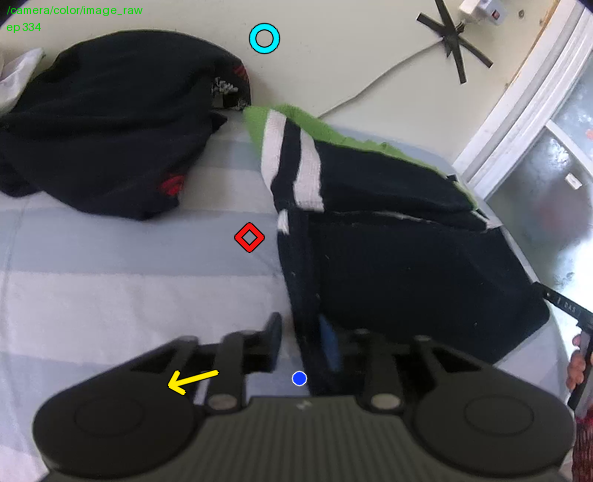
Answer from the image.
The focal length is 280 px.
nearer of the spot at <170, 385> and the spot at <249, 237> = spot at <170, 385>
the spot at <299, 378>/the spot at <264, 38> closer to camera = spot at <299, 378>
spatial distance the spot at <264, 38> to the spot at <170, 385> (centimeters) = 42.3
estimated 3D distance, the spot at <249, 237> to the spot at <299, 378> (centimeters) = 11.2
